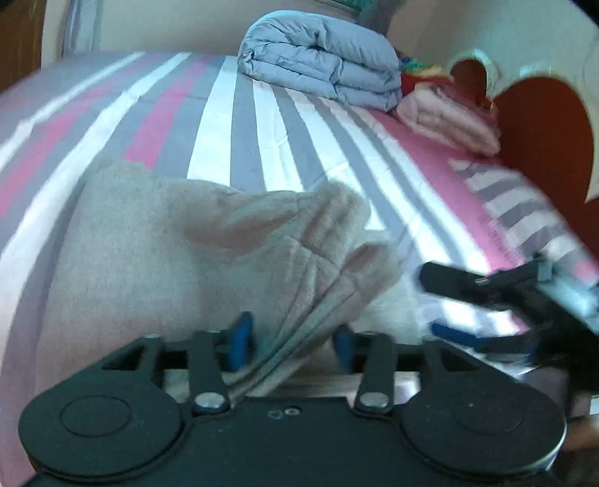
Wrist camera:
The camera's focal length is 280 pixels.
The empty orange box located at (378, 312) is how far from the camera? I don't see any empty orange box in this image.
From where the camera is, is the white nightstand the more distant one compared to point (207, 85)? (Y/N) I can't tell, because I don't see any white nightstand.
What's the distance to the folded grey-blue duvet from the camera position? It's roughly 65.9 centimetres from the lens.
